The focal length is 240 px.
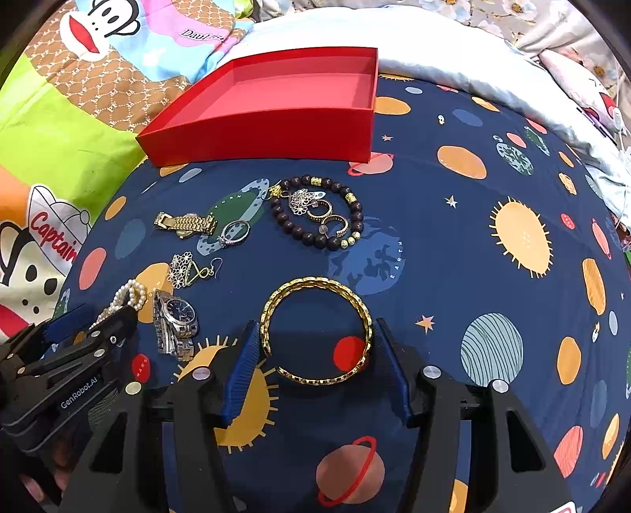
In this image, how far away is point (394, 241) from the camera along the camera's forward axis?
14.8 centimetres

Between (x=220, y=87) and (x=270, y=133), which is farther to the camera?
(x=220, y=87)

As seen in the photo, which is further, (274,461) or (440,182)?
(440,182)

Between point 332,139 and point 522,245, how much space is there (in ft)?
0.546

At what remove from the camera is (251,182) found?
0.184 m

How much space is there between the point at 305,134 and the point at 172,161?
0.498ft

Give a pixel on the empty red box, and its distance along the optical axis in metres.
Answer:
(276, 131), 0.166 metres

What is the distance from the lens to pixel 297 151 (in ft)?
0.597

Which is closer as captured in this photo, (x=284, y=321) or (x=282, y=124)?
(x=284, y=321)

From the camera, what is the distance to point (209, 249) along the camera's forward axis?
0.527 feet

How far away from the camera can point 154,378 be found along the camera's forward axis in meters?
0.120

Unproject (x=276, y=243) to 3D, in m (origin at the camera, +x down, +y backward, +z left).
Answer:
(-0.015, -0.157, 0.026)

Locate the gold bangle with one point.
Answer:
(315, 331)

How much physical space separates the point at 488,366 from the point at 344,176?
0.532 ft

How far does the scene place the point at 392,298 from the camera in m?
0.133

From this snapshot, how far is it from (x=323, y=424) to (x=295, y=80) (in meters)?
0.398

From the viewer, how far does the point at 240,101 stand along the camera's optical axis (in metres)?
0.271

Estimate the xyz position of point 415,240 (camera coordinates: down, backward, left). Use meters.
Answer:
(-0.016, -0.147, -0.063)

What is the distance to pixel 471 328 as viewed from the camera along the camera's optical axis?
0.388 feet
